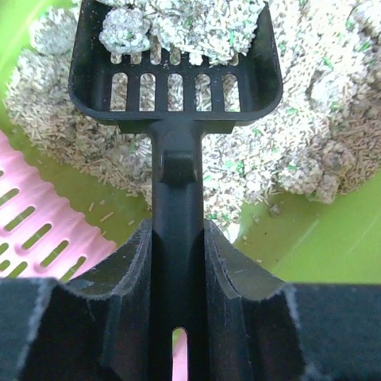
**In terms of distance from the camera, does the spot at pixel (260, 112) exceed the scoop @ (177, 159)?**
Yes

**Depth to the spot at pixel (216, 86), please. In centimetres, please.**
16.9 cm

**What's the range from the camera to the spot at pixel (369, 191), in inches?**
9.1 in

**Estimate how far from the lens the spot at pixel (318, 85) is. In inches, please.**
8.3 in

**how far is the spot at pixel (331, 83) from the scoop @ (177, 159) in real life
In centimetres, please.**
14.7 cm

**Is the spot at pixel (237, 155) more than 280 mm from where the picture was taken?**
No

